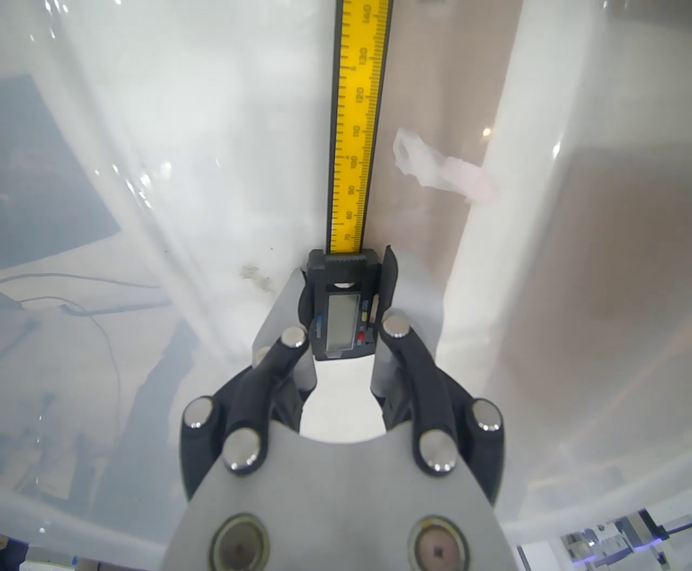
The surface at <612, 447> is 79 mm above the table.
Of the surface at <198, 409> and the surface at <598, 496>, the surface at <198, 409> is lower.
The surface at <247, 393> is 64 mm above the table.
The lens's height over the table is 102 mm.
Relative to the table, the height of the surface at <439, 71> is 0 mm.
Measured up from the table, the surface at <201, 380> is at 0 mm.
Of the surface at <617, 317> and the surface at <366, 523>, the surface at <617, 317> is lower.
